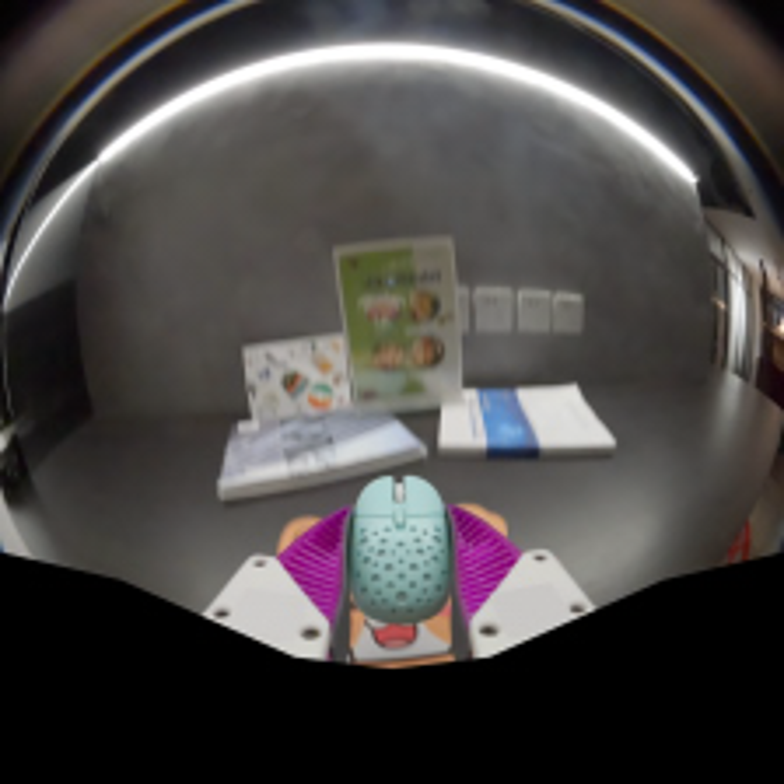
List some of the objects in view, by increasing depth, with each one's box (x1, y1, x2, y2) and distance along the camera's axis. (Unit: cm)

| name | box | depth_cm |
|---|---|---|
| white blue paper stack | [438, 385, 616, 458] | 48.4 |
| green menu sign | [336, 238, 462, 410] | 53.0 |
| white patterned card | [242, 332, 350, 420] | 60.2 |
| white wall socket | [472, 287, 514, 332] | 61.9 |
| white wall socket | [518, 290, 553, 332] | 62.0 |
| white wall socket | [553, 290, 584, 336] | 62.2 |

